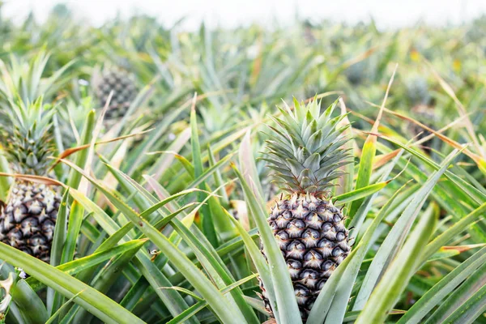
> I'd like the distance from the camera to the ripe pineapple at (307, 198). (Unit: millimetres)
1036 millimetres or so.
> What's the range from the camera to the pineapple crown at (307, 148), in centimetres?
Maybe 102.1 centimetres.
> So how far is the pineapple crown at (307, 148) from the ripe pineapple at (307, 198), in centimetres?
Straight line: 7.0 centimetres.
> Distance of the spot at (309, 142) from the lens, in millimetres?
I'd say 1020 millimetres.
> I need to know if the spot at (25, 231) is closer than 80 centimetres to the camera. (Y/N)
N
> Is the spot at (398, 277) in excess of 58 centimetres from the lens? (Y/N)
Y
